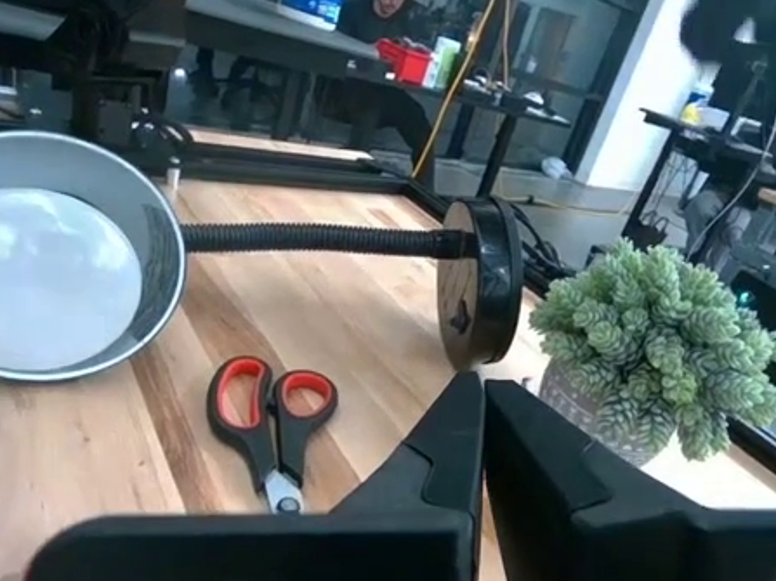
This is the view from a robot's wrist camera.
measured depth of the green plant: 0.320 m
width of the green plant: 0.097 m
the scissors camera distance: 0.286 m
